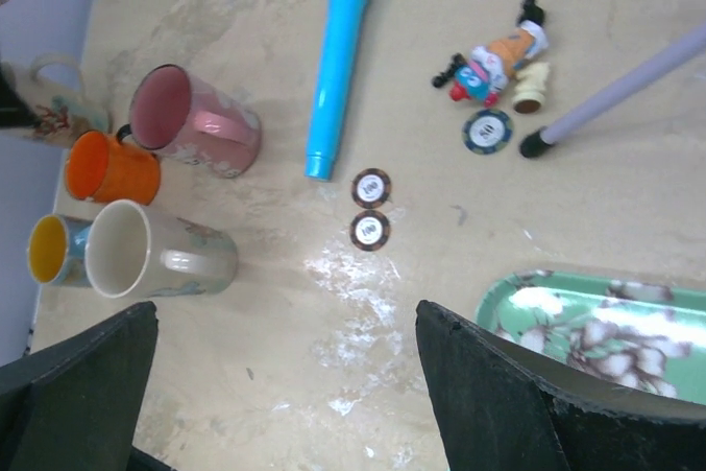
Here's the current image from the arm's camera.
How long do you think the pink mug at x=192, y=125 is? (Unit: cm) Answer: about 14.0 cm
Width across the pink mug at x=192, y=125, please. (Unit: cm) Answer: about 7.7 cm
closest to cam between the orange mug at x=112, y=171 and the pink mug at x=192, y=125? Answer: the pink mug
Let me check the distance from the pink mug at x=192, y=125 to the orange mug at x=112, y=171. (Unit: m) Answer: about 0.163 m
